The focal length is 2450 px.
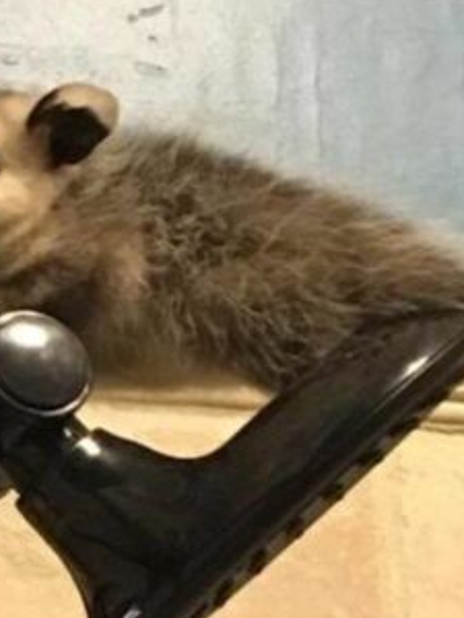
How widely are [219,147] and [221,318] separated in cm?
19

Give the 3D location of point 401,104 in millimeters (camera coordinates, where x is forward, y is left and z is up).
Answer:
(1563, -107, 130)

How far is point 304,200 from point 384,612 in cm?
53

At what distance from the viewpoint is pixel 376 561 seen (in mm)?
1364

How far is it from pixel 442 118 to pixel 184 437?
1.10 ft

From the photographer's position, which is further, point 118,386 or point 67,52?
point 67,52

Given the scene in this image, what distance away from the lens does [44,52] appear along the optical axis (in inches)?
59.2

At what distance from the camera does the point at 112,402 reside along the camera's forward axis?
129cm

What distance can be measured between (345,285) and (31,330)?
159 mm

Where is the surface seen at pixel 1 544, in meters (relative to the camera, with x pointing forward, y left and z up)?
(1.30, 0.12, -0.13)

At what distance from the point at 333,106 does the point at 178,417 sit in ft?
0.95

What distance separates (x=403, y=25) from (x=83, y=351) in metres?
0.91

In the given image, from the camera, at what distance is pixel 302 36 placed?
1.57m

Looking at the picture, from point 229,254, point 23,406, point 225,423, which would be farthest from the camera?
point 225,423

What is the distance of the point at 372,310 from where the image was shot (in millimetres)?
800

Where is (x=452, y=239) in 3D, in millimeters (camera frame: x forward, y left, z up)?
(900, -81, 25)

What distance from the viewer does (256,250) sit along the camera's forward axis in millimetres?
838

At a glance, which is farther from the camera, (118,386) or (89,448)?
(118,386)

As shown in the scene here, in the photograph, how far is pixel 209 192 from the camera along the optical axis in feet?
2.86

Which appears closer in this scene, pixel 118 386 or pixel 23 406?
pixel 23 406

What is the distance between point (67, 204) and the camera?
0.90 meters

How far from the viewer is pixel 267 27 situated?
1561 millimetres

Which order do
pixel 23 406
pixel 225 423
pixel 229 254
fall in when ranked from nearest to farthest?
pixel 23 406, pixel 229 254, pixel 225 423
